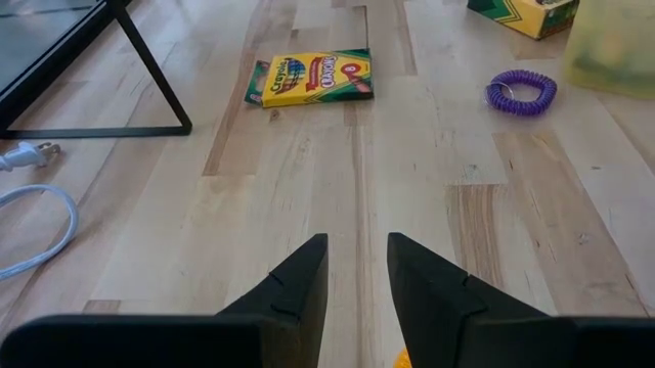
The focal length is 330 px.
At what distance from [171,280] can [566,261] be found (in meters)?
0.227

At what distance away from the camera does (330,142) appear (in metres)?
0.260

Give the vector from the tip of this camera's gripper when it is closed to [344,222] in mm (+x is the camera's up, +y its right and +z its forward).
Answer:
(-3, -1, 103)

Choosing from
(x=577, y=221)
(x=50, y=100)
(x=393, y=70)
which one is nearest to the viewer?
(x=577, y=221)

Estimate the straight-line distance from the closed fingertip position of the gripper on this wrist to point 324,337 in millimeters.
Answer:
85

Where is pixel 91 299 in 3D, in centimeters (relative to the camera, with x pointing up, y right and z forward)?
(-6.8, -14.5, 19.9)

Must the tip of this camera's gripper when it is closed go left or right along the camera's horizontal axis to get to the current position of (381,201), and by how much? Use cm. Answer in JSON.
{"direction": "right", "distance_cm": 2.3}

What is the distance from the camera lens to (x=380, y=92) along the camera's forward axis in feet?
0.956

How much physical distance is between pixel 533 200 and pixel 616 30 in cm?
13.2

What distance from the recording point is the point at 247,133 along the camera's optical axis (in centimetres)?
27.9

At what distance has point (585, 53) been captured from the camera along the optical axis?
248 mm

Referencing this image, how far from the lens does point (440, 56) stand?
315 millimetres

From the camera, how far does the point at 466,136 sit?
24.6cm

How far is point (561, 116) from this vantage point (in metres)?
0.248

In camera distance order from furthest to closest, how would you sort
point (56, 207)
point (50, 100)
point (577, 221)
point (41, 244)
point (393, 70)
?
1. point (50, 100)
2. point (393, 70)
3. point (56, 207)
4. point (41, 244)
5. point (577, 221)

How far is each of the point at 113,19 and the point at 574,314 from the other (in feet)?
1.989

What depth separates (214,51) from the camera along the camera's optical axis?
37.5cm

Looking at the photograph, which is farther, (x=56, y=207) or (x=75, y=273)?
(x=56, y=207)

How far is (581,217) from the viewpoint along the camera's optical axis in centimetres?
19.5

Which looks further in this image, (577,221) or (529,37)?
(529,37)

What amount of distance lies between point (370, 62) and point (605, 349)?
0.317m

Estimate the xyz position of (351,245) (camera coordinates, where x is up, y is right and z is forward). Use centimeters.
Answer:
(-3.6, 1.3, 20.1)

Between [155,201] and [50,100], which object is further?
[50,100]

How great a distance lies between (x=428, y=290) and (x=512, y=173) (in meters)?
0.179

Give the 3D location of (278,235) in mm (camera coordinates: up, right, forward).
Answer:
(-31, -33, 212)

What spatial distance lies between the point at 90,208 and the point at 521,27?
0.412 meters

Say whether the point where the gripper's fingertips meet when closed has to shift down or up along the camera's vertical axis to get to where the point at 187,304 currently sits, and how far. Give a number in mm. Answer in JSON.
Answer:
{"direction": "down", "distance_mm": 48}
